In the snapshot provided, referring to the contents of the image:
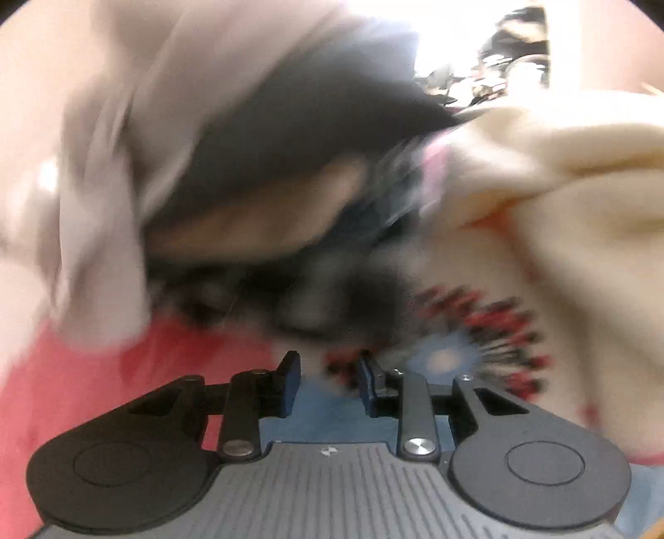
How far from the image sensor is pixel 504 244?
199 mm

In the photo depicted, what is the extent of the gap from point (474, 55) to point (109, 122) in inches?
74.55

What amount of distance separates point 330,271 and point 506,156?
135mm

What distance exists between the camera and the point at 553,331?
0.480 feet

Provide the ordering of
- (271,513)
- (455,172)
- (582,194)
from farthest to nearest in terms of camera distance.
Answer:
(455,172), (582,194), (271,513)

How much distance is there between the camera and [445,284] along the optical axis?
0.19 meters

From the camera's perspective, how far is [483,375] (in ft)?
0.47

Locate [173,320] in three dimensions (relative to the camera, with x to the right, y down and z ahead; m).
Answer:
(-0.123, 0.027, 0.214)

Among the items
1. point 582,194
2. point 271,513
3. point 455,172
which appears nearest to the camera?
point 271,513

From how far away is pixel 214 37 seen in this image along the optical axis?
0.274 feet

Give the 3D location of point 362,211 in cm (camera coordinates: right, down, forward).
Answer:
(1.5, -4.0, 16.5)

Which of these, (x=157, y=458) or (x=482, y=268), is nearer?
(x=157, y=458)

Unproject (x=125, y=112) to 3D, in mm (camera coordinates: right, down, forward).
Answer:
(-87, -73, 93)

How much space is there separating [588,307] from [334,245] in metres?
0.16

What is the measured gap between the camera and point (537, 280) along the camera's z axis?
0.568ft

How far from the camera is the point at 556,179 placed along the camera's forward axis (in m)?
0.15

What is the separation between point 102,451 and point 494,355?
0.558 ft

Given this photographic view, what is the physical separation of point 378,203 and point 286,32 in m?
0.10

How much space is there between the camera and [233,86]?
0.324 feet

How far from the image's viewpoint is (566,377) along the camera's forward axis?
0.13 metres

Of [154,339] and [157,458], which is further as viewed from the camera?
[154,339]

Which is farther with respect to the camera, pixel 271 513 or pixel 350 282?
pixel 350 282

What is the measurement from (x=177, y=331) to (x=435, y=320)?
0.18 metres
